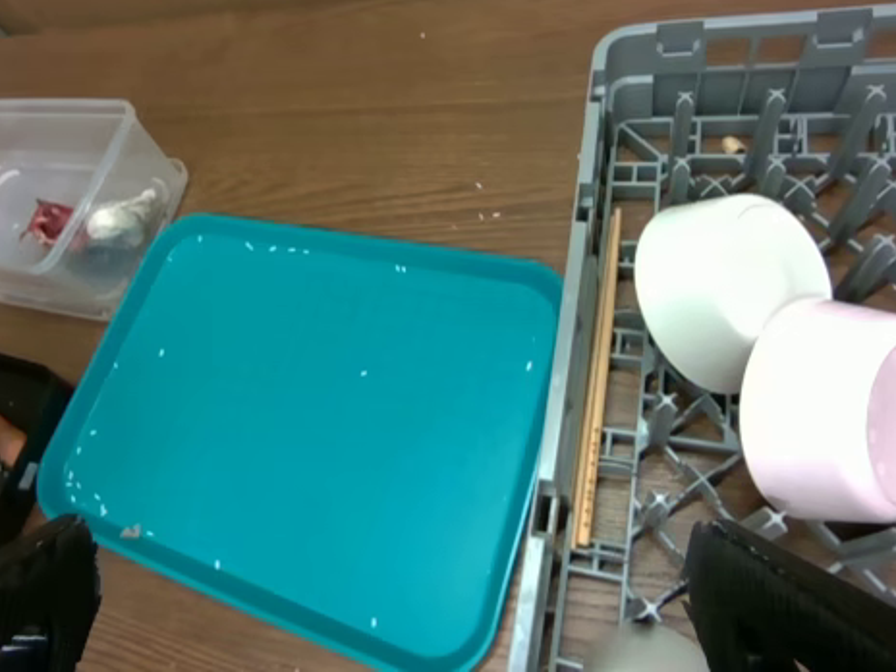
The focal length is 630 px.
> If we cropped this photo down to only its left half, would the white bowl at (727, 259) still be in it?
No.
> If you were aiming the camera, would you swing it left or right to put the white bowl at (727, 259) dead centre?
Right.
